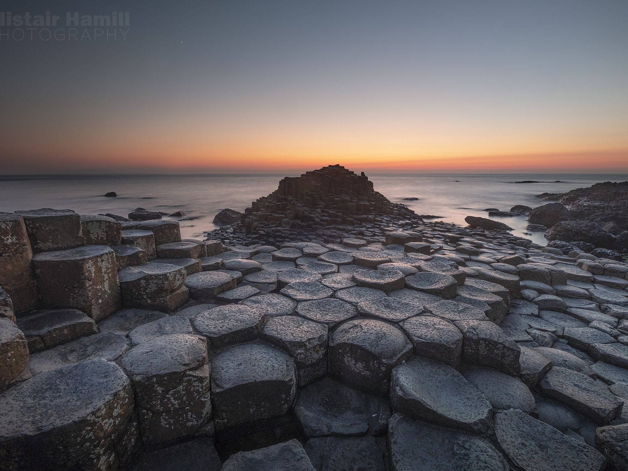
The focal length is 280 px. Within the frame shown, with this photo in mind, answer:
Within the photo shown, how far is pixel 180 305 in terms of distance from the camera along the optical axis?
110 inches

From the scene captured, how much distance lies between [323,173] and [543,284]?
984 cm

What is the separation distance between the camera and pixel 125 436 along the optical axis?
5.06ft

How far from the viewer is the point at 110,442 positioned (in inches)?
56.5

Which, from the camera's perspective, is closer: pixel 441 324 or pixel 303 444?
pixel 303 444

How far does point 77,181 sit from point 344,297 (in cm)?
9454

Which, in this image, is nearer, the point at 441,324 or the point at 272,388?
the point at 272,388

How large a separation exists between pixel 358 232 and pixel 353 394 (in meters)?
6.18

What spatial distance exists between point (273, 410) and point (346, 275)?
6.43ft

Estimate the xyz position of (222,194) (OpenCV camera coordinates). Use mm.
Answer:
(-10575, -4801, 33648)

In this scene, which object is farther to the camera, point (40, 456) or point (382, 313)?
point (382, 313)

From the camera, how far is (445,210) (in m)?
20.7

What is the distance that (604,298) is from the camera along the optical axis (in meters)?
3.54

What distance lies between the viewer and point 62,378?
1548 mm

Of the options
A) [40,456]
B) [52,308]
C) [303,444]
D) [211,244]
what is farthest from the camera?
[211,244]

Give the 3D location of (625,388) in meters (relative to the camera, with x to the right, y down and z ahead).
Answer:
(2.46, 1.21, 2.10)

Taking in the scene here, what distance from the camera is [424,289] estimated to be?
3110 millimetres

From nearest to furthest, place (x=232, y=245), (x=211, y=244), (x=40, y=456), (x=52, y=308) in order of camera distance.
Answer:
(x=40, y=456) → (x=52, y=308) → (x=211, y=244) → (x=232, y=245)

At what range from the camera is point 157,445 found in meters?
1.68

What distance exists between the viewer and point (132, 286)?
256 cm

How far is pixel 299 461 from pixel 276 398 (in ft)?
1.33

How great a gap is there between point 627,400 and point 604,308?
1.91m

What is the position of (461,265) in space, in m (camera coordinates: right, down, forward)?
(2.29, 0.47, 4.27)
